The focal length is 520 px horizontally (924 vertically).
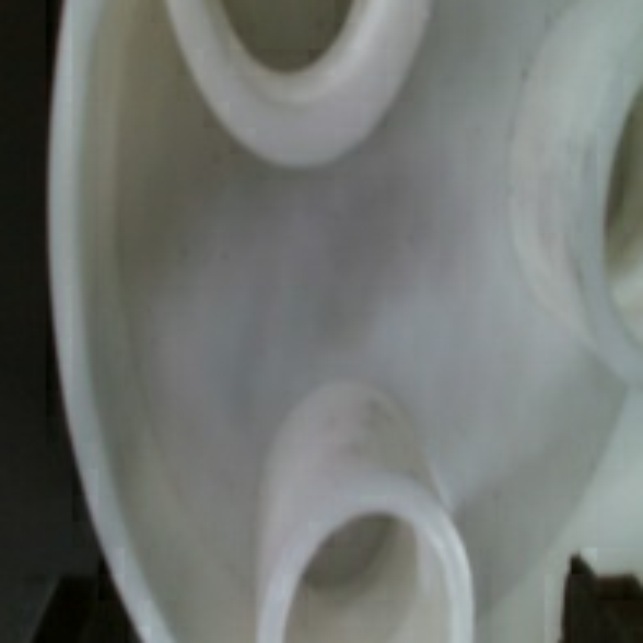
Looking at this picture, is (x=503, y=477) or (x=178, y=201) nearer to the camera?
(x=178, y=201)

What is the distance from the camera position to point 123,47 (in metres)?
0.086

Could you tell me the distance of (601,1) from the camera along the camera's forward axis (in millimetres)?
93

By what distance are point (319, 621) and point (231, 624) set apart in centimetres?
2.0

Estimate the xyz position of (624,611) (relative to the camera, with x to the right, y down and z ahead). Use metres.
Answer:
(0.043, 0.023, 0.074)

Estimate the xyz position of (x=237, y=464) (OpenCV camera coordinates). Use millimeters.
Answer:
(-17, 16, 103)

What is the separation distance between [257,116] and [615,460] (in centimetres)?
9.4

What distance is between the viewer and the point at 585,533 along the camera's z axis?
0.396 feet

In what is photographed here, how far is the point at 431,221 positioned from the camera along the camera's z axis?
0.102 m

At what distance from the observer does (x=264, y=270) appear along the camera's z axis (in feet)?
0.321

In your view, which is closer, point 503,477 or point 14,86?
point 14,86

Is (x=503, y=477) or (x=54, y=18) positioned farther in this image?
(x=503, y=477)

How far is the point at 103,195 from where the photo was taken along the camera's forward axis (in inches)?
3.43

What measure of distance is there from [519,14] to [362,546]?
67mm

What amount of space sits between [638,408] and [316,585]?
7.5cm

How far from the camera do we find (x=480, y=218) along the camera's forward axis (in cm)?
10.4

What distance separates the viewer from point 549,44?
0.320 feet

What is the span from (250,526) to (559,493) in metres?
0.069

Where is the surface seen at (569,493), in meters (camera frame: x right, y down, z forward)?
(0.056, 0.022, 0.118)

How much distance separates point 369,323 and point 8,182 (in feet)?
0.223

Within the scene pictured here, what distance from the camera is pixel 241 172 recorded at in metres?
0.095
